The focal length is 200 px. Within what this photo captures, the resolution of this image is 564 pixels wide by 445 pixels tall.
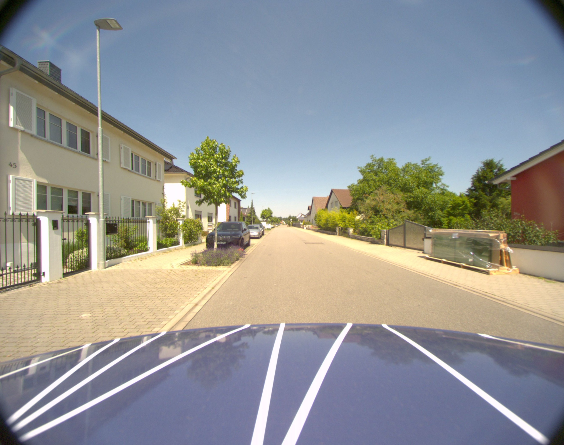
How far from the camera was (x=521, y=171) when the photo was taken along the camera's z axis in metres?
8.78

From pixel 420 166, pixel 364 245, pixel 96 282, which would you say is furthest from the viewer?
pixel 420 166

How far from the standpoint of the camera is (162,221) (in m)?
12.4

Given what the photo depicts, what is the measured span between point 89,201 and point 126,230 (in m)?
2.05

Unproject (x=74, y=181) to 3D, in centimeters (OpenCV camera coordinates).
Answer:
(-903, -188, 857)

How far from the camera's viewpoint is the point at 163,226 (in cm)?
1264

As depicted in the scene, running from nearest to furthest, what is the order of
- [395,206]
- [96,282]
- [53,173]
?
[96,282] → [53,173] → [395,206]

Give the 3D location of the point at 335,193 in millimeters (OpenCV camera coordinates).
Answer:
(10222, -6168, 38503)

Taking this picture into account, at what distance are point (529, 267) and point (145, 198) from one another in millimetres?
17836

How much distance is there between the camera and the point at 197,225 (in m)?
14.2

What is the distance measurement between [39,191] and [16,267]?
2.91m

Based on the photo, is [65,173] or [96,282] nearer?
[96,282]

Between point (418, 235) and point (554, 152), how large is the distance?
18.1 feet

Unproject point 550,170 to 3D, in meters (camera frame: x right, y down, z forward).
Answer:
(10.90, -2.22, 8.07)

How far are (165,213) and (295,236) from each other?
14079 millimetres

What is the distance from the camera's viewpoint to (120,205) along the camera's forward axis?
10988 mm

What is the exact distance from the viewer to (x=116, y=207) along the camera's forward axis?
10779 millimetres

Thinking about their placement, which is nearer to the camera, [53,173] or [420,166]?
[53,173]

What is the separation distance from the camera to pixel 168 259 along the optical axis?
30.3ft

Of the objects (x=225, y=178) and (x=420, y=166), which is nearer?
(x=225, y=178)

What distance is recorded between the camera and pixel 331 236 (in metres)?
21.8

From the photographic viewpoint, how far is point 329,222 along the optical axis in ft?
86.7

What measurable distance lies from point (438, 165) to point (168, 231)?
27371 mm
